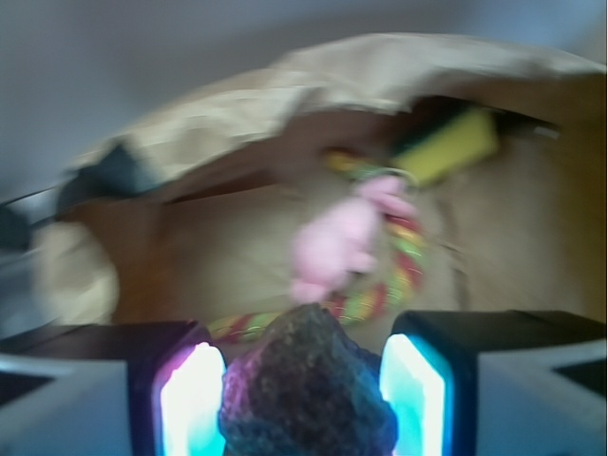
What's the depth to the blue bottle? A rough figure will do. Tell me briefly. I don't see a blue bottle.
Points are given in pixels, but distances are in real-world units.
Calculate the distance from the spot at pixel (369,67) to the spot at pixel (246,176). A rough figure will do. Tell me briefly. About 0.12 metres, straight-line.
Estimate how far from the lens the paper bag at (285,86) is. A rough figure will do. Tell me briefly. That's 0.10 metres.
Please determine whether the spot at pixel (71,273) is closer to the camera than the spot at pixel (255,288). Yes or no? Yes
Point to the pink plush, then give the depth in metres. (337,242), 0.17 metres
